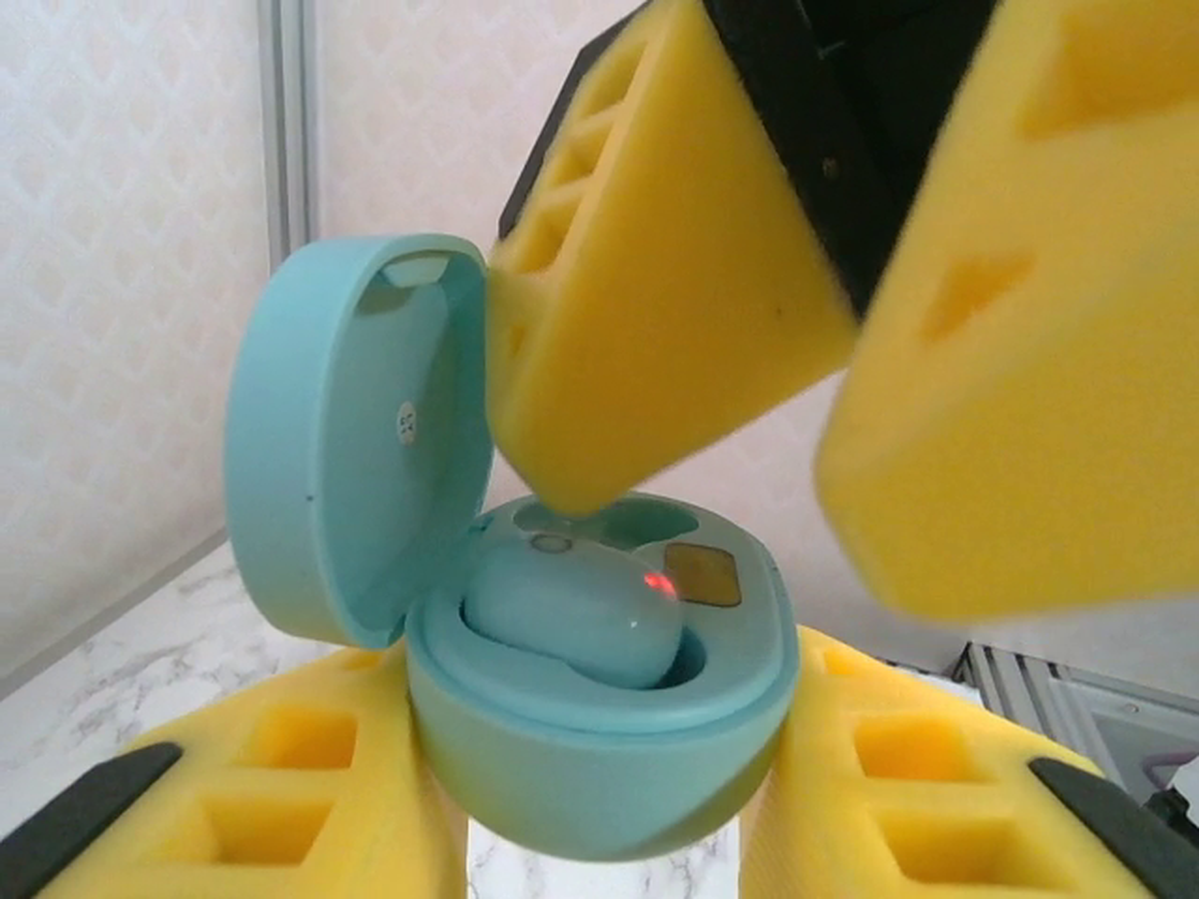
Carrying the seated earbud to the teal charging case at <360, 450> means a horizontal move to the left in the frame.
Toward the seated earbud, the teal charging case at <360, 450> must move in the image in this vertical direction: down.
